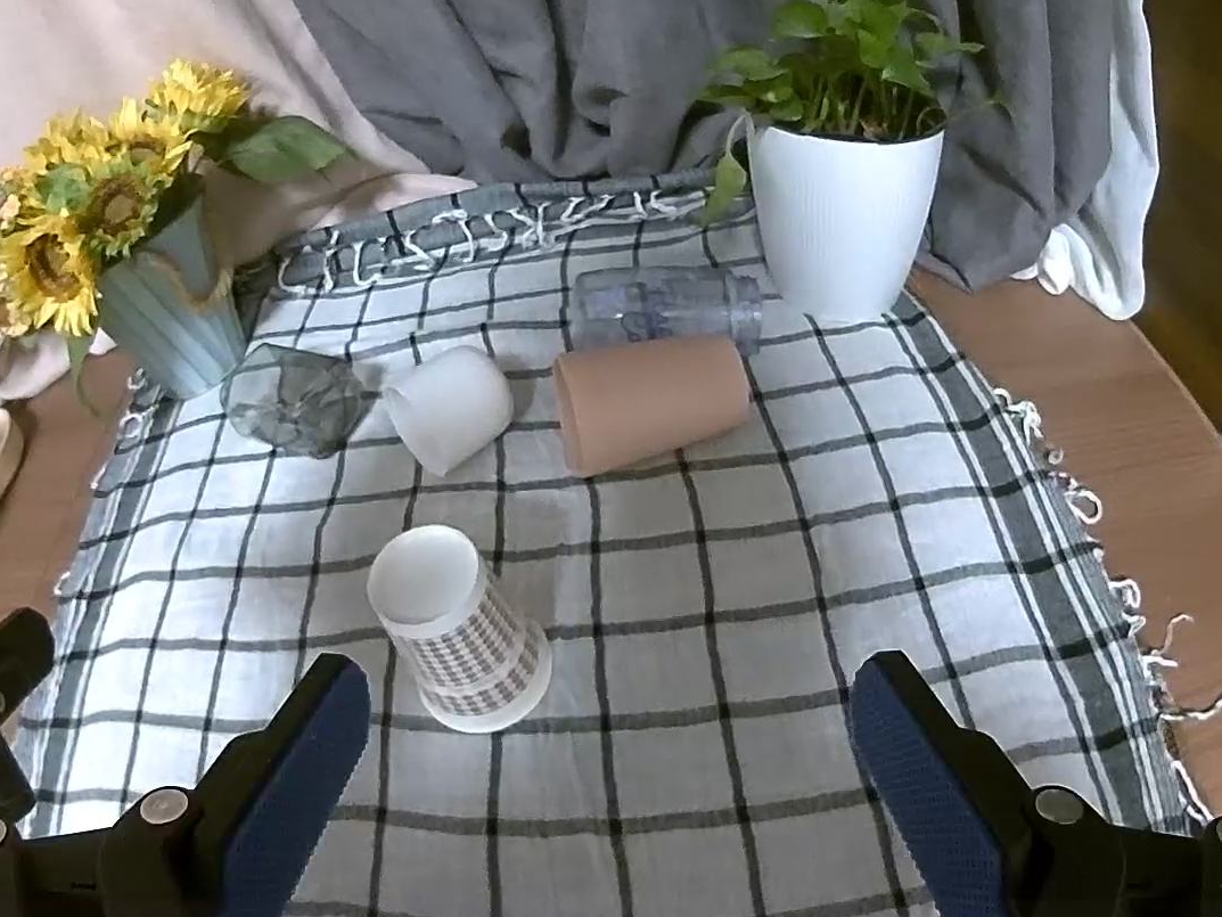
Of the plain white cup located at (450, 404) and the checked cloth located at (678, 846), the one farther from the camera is the plain white cup.
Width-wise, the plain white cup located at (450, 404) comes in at 7.5 cm.
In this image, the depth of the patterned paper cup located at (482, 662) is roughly 29.7 cm.
